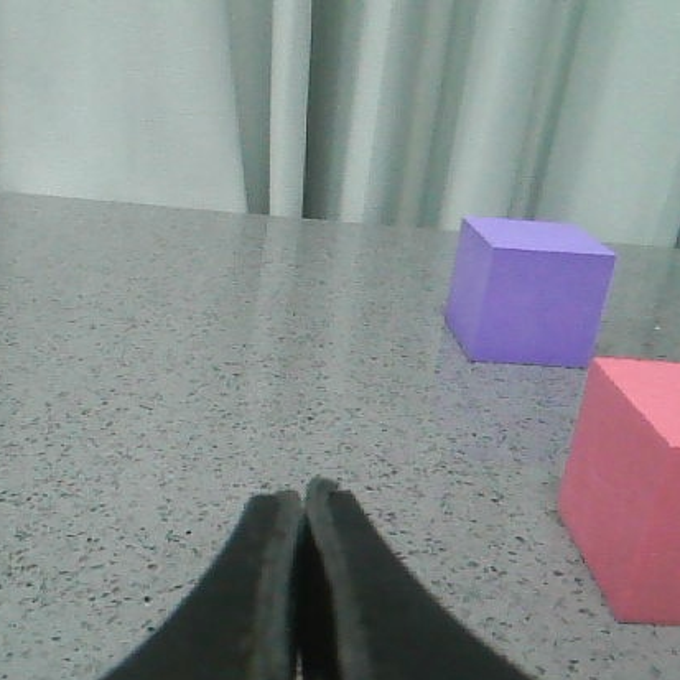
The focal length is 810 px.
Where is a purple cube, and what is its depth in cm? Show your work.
Pixel: (530, 280)
Edge pixels: (451, 286), (604, 298)
Size in pixels = sqrt((604 - 451)^2 + (298 - 286)^2) = 153 px
True size ≈ 7.9 cm
Depth = focal length * true size / size in pixels = 810 * 7.9 / 153 = 41.8 cm
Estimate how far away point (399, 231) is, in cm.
63.5
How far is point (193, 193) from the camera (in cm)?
63.6
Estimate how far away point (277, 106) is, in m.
0.618
